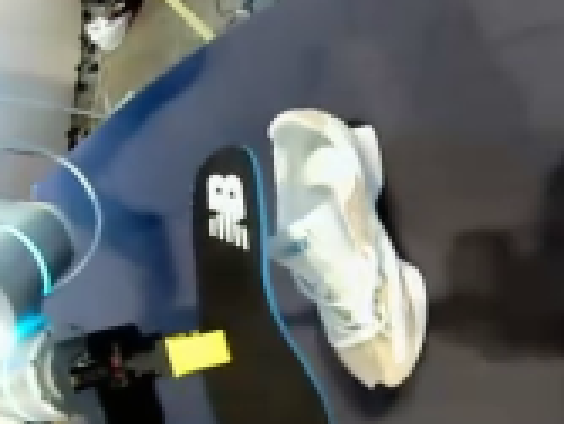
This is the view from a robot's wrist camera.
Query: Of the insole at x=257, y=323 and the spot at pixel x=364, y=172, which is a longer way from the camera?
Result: spot at pixel x=364, y=172
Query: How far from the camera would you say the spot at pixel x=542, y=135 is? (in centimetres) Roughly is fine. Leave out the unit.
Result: 33
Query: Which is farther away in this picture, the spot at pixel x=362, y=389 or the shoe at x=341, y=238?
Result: spot at pixel x=362, y=389
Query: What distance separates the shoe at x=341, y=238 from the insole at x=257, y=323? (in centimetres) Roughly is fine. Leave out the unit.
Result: 10
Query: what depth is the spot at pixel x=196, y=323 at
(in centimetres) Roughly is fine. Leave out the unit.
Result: 55
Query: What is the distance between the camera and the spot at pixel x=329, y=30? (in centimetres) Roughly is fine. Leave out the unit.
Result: 48
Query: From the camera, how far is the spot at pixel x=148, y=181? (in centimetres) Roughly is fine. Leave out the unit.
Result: 64
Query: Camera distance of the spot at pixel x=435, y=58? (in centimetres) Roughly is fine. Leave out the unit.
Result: 40
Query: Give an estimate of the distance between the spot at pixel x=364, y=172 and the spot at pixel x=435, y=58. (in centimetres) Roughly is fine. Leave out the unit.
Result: 17
